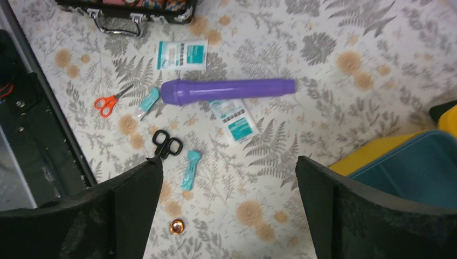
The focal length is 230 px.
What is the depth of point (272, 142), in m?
0.41
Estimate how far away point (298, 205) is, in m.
0.40
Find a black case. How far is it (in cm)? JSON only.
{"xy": [170, 18], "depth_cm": 42.6}
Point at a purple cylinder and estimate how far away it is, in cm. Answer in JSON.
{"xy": [181, 91], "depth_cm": 40.2}
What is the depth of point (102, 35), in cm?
48.6
